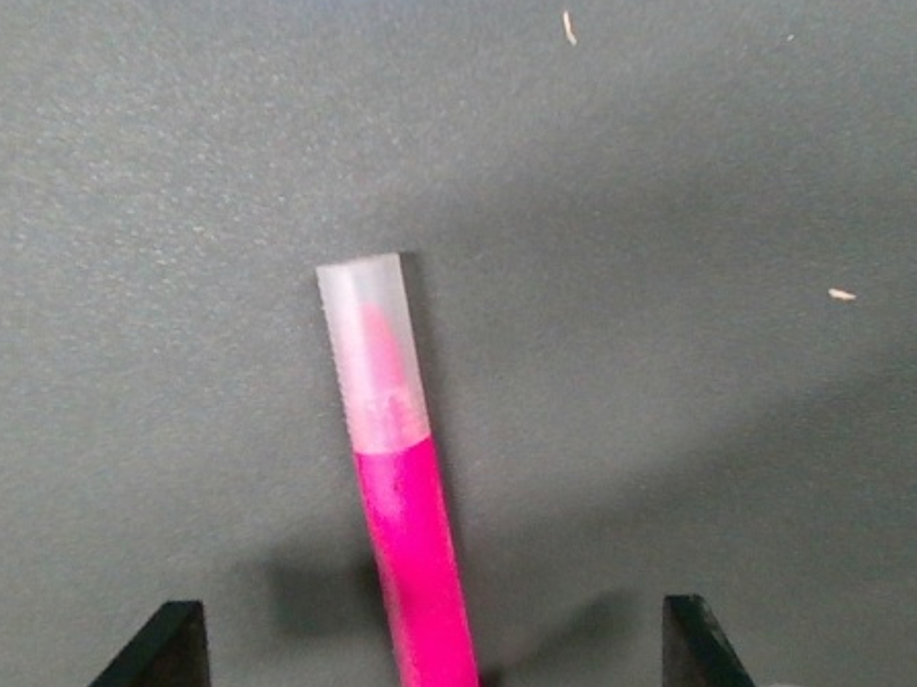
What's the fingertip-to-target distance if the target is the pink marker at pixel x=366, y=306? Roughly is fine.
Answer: 7 centimetres
